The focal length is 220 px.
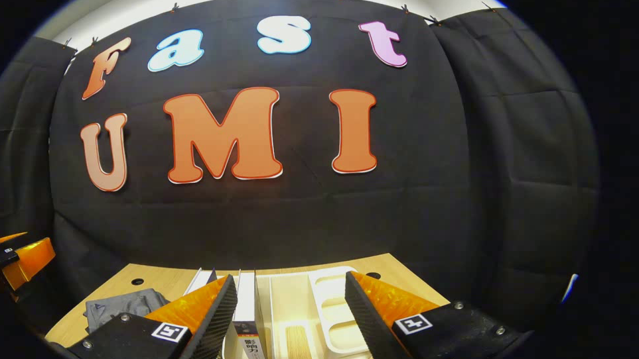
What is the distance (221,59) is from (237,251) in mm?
710

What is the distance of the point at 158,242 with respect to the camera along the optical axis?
56.3 centimetres

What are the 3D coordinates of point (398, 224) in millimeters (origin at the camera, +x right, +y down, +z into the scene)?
(300, 186, 741)

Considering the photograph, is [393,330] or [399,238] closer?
[393,330]

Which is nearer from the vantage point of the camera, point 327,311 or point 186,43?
point 327,311

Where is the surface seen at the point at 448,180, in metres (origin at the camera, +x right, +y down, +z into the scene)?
(0.526, -0.001, 0.743)

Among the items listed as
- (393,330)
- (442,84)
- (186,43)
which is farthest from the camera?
(442,84)

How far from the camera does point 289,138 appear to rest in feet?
1.927

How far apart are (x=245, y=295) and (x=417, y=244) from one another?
739 millimetres

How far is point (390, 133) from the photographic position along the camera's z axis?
654 millimetres

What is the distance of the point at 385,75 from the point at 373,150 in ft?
0.979

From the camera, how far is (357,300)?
0.369 feet

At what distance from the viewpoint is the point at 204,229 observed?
597 mm

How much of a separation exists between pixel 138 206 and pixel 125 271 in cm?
35.8

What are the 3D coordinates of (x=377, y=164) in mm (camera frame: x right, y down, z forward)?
(190, -55, 669)

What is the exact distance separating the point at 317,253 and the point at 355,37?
2.836 ft

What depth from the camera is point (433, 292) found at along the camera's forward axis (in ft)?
1.516

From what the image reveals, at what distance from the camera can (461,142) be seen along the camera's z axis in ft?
2.363

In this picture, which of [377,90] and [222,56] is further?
[377,90]

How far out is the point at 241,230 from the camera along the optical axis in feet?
2.054

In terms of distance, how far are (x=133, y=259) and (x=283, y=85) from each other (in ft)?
2.990

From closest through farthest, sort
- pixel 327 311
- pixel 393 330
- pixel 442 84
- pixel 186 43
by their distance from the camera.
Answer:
1. pixel 393 330
2. pixel 327 311
3. pixel 186 43
4. pixel 442 84

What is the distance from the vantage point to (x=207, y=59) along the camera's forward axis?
48.0 cm
